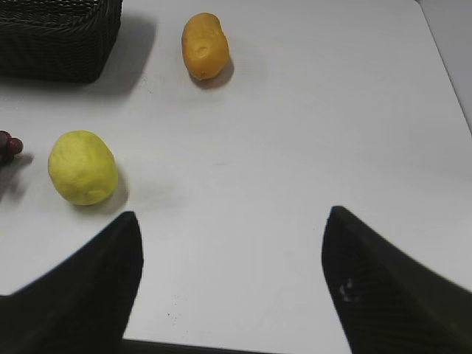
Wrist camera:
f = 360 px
in the photo, does the orange fruit near [205, 46] have to go down or up to get to the yellow lemon-like fruit near [83, 167]?
A. up
B. down
B
Relative to the orange fruit near [205, 46], tell me if the yellow lemon-like fruit near [83, 167] is right or left in the image.
A. left
B. right
A
For grasp planning: is the width of the orange fruit near [205, 46] more than 5 inches?
A. Yes
B. No
B
